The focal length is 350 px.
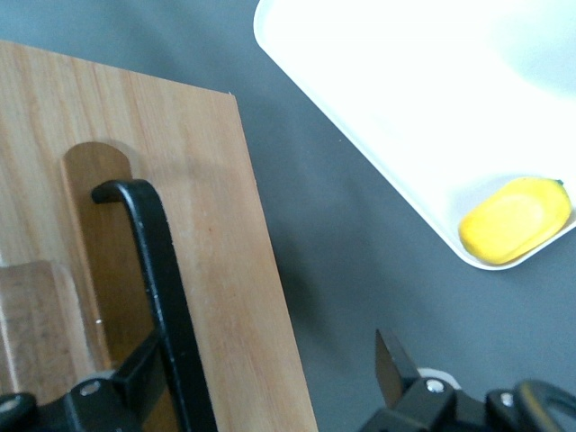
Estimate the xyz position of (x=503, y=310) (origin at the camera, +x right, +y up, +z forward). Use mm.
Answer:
(189, -85, 308)

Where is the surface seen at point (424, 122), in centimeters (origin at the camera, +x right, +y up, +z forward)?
(12.4, 8.8, 32.4)

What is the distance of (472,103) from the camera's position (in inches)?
11.78

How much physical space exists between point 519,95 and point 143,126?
0.937ft

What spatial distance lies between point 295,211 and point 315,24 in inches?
8.29

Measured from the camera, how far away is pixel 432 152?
0.324 m

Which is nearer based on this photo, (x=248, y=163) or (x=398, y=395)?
(x=398, y=395)

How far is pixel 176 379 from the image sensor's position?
0.120 metres

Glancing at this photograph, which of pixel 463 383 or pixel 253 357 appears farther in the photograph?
pixel 463 383

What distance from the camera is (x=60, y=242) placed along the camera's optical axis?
14.3cm

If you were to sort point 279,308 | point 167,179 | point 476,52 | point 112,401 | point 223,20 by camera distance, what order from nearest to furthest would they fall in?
point 112,401 < point 167,179 < point 279,308 < point 476,52 < point 223,20

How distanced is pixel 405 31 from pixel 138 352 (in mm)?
340

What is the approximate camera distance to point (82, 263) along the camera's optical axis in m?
0.146

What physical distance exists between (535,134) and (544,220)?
74mm

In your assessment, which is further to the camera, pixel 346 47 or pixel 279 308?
pixel 346 47

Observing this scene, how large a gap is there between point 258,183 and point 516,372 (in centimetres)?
33.9

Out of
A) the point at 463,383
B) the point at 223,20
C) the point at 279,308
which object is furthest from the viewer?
the point at 223,20

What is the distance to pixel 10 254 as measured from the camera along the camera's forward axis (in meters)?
0.131

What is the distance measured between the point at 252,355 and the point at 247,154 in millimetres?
126

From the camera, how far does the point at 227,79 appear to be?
458mm

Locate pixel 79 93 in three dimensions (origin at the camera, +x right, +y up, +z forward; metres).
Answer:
(-0.102, 0.059, 0.165)

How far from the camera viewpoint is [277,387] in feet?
0.663

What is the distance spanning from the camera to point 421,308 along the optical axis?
0.351 m
